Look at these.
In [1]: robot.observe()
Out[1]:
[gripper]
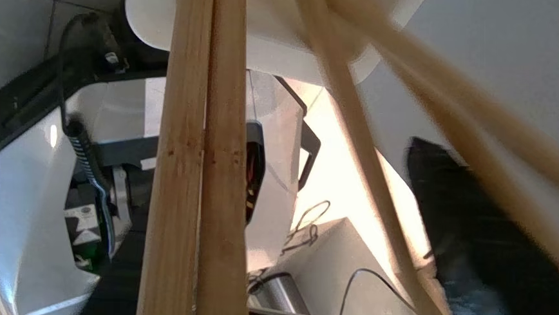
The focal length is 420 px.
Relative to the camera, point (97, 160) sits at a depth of 54.4 cm.
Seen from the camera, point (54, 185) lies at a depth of 53.8 cm.
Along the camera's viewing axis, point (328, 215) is 144.3 cm out.
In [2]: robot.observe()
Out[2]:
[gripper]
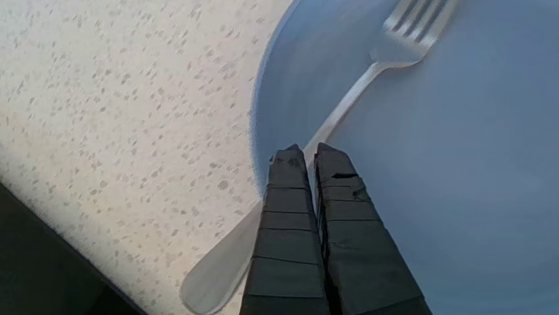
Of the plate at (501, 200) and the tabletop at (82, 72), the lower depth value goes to the plate.
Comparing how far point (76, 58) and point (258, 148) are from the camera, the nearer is point (258, 148).
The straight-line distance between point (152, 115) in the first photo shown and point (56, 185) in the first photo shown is 16.1 cm.
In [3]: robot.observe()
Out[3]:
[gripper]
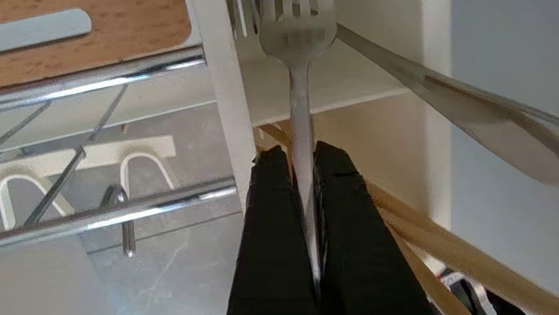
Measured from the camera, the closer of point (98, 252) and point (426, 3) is point (426, 3).
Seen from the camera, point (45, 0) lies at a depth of 13.2 cm.
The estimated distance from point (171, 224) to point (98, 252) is 14.3 cm.
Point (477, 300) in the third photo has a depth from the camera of 70.7 cm.
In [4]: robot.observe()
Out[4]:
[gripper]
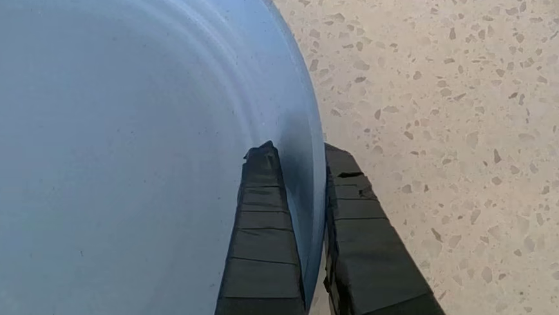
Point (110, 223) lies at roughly 14.1 cm from the camera.
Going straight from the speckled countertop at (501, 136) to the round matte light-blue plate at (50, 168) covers 15.1 cm.
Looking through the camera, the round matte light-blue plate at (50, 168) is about 14.5 cm away.
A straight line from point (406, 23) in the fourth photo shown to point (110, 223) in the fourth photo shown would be 12.2 cm long.
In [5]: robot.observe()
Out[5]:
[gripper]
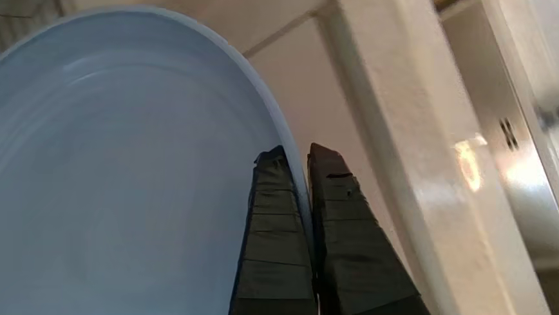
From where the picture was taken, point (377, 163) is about 34.5 cm away.
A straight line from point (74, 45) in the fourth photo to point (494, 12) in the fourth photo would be 15.2 cm long.
